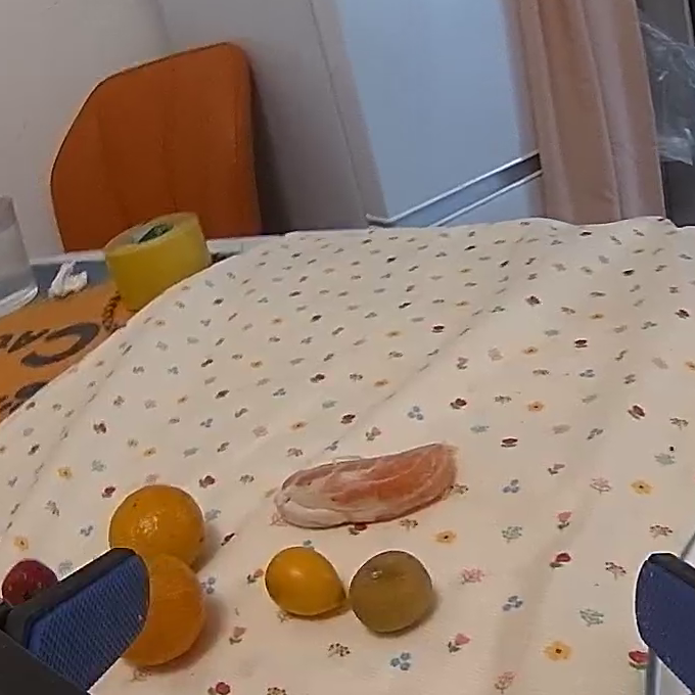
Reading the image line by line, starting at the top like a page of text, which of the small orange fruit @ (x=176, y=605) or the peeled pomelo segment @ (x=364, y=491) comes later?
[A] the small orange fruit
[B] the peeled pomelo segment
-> A
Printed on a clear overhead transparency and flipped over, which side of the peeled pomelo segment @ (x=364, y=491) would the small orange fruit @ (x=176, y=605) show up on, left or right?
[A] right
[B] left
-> A
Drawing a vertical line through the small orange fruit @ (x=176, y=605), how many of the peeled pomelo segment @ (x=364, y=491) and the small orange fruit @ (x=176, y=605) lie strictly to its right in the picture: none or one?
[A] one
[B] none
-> A
